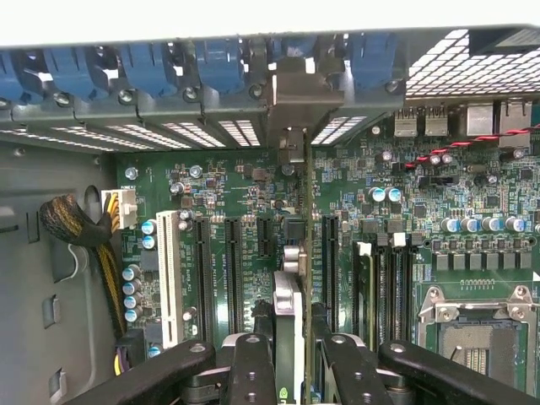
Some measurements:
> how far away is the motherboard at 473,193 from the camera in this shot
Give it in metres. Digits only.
0.210
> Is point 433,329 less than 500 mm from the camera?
Yes.
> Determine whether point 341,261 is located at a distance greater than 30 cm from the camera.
No.
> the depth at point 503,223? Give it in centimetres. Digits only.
21.1
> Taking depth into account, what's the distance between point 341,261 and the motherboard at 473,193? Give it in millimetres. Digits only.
95
